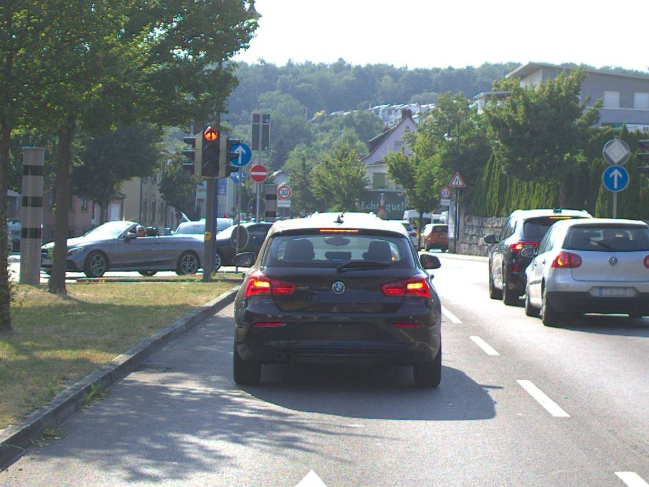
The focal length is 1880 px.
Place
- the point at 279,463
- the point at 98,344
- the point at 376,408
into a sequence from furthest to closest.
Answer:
the point at 98,344 > the point at 376,408 > the point at 279,463

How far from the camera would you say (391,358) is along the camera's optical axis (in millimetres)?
15256

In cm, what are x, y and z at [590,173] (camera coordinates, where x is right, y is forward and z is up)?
(1106, 7797, 288)

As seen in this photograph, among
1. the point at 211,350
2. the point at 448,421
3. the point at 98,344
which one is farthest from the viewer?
the point at 211,350

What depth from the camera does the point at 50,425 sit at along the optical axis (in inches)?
475

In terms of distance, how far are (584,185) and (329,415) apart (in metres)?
65.2

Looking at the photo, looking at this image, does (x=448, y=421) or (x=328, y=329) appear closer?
(x=448, y=421)

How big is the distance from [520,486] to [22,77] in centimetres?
1064

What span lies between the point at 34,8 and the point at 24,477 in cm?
900

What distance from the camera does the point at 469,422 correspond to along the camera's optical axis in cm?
1358

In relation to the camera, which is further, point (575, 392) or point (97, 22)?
point (97, 22)

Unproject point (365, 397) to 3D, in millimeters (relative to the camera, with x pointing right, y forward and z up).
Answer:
(331, 15182, -1241)

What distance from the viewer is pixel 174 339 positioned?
65.6 ft

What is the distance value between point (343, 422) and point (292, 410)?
0.80m

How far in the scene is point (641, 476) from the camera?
1080cm

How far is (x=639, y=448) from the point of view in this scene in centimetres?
1206

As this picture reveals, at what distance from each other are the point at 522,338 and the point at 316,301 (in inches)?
312

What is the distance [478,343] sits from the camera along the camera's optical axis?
21.4 meters

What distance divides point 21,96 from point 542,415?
7.68m

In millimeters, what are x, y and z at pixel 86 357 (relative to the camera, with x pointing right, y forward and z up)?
(-2157, 17126, -1030)

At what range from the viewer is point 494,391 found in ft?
52.2

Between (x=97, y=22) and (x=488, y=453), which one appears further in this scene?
(x=97, y=22)

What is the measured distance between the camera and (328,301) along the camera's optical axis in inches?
603
